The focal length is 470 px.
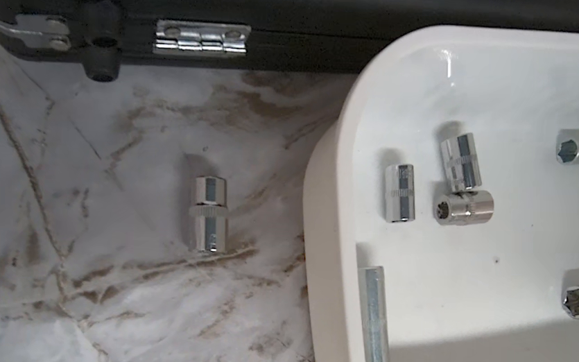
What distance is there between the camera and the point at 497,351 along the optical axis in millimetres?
243

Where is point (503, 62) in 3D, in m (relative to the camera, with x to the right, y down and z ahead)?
(0.084, -0.041, 0.199)

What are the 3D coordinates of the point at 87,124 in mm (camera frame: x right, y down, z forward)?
(-81, -19, 195)

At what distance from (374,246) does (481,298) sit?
0.229 ft

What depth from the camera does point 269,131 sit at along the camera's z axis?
0.725 ft

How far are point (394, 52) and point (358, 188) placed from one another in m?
0.07

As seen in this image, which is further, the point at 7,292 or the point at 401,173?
the point at 401,173

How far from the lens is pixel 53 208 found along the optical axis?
0.18m

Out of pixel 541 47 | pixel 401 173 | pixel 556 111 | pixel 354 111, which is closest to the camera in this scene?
pixel 354 111

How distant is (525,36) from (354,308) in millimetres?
117

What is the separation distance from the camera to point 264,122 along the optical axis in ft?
0.72

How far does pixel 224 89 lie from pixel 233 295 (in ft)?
0.28

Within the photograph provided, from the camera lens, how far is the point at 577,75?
0.22 meters

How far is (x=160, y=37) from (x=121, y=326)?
4.11 inches

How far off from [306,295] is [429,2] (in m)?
0.12

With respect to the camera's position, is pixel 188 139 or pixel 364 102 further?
pixel 188 139

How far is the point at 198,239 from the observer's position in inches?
7.53

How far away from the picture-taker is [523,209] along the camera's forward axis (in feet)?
0.86

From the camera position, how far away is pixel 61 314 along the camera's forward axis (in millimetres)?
178

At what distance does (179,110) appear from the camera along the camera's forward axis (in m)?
0.21

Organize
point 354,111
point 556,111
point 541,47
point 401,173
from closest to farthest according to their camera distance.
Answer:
point 354,111 → point 541,47 → point 401,173 → point 556,111

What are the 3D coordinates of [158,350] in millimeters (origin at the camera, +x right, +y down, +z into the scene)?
(-56, 67, 188)

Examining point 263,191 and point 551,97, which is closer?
point 263,191
